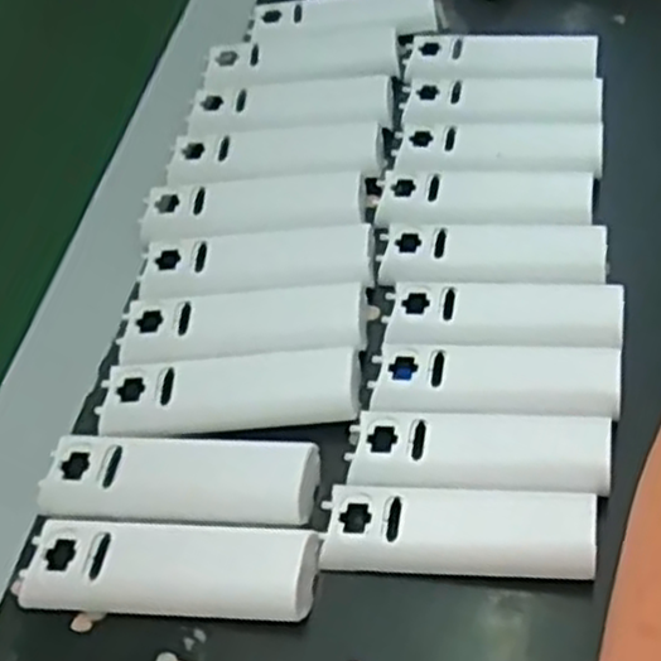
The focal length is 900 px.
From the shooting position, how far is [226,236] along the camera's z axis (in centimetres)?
43.4

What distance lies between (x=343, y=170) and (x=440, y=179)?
47mm

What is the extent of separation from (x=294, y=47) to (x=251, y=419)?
22.9 cm

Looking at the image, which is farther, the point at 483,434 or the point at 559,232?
the point at 559,232

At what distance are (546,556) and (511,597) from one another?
0.021 metres

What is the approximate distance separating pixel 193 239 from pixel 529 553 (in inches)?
8.39

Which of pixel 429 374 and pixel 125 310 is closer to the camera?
pixel 429 374

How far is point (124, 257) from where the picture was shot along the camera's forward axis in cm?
44.1

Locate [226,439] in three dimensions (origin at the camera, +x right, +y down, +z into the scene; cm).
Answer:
(-3.9, 4.4, 37.5)

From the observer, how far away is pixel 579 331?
0.373m

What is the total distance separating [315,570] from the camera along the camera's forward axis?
0.342 m

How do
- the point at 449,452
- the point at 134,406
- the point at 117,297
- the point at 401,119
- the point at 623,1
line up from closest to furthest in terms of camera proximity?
the point at 449,452
the point at 134,406
the point at 117,297
the point at 401,119
the point at 623,1

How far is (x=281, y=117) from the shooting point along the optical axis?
1.560 feet

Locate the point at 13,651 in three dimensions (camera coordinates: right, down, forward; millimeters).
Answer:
(-109, 114, 349)

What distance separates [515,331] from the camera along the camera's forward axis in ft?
1.252

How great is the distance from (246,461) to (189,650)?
71mm

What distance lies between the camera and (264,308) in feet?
1.338

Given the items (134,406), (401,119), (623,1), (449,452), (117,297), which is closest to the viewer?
(449,452)

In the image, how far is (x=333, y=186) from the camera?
0.443 meters

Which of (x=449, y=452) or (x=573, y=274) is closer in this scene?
(x=449, y=452)

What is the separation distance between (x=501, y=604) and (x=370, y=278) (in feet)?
0.512

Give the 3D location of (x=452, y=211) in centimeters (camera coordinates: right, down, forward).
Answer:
(5.8, -5.6, 42.5)

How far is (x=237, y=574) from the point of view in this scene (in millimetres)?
339
